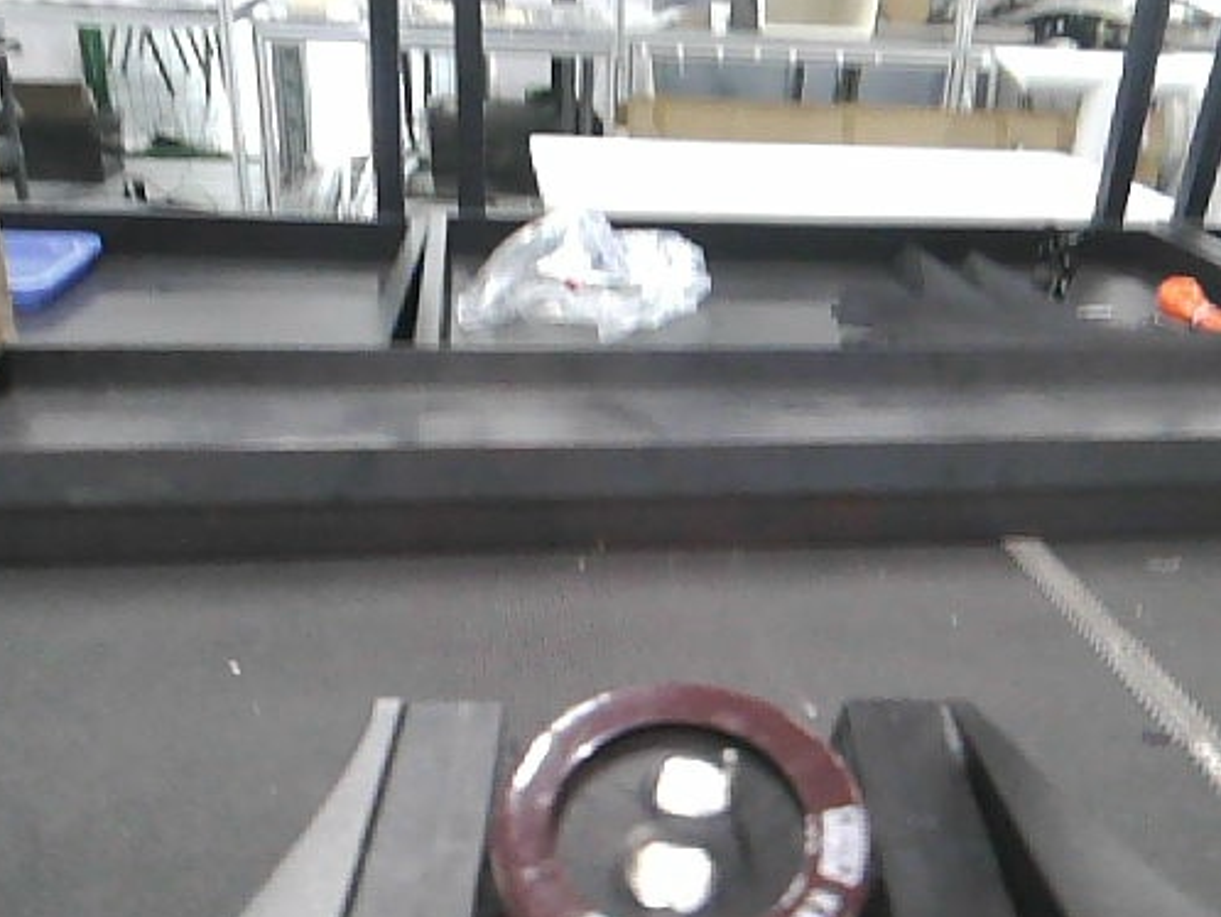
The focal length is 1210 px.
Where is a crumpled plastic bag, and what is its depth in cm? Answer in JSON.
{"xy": [587, 278], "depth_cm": 143.7}
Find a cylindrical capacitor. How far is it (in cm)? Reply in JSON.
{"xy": [677, 854], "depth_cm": 9.6}
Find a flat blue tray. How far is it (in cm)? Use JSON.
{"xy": [42, 268], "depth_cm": 140.6}
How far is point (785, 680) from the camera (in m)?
0.67
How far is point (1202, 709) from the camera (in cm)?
66.0
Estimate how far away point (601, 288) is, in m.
1.42
